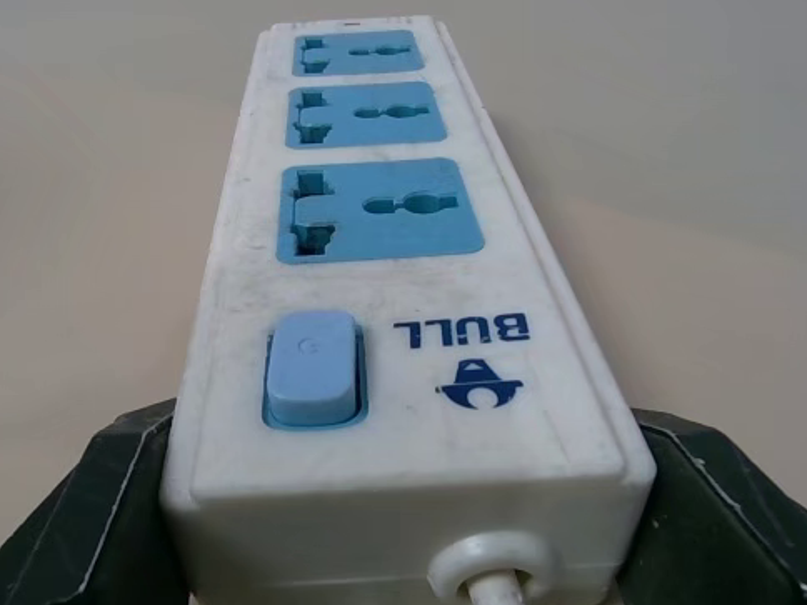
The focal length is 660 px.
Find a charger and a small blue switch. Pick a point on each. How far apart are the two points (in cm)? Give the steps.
Charger: pixel (407, 444), depth ≈ 7.6 cm
Small blue switch: pixel (310, 374), depth ≈ 7.9 cm
Difference across the image ≈ 1.4 cm
Depth difference = 7.9 - 7.6 = 0.3 cm
Straight-line distance = sqrt(difference across the image^2 + depth difference^2) = sqrt(1.4^2 + 0.3^2) = 1.4 cm
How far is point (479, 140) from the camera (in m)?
0.130
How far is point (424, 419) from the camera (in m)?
0.078
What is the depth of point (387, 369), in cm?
8.4
